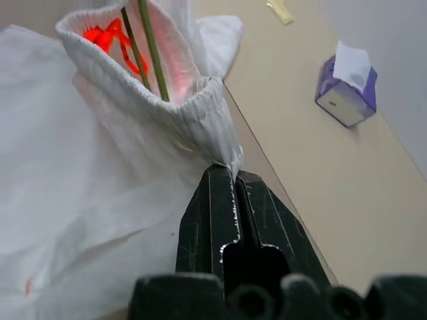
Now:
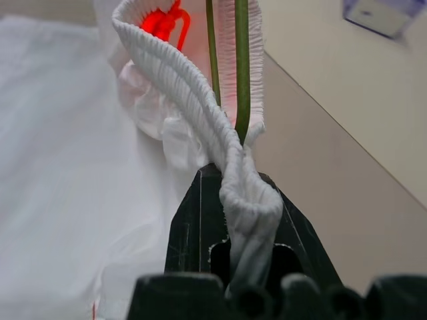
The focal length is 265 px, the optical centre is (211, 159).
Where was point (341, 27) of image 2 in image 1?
[312, 109]
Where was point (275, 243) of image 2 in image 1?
on the gripper
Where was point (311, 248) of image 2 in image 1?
on the gripper
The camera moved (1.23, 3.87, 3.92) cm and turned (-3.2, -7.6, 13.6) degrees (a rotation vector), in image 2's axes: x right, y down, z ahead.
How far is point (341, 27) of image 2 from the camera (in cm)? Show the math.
In image 1: (312, 109)
Lens distortion: small
With the camera's turn undone = (312, 109) rotated by (3.2, 7.6, -13.6) degrees = (338, 62)
Disparity in y = 62 − 27 = 35 px
Pixels from centre = 62 − 159 = -97 px
Depth = (focal length × move down − pixels from centre × move ahead) / disparity = (265 × 3.87 − (-97) × 3.92) / 35 = (1025.55 − (-380.24)) / 35 = 1405.79 / 35 = 40.2 cm
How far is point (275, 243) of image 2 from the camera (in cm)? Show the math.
In image 1: it moves with the camera, so can't triangulate
Depth by eye ≈ 5.9 cm
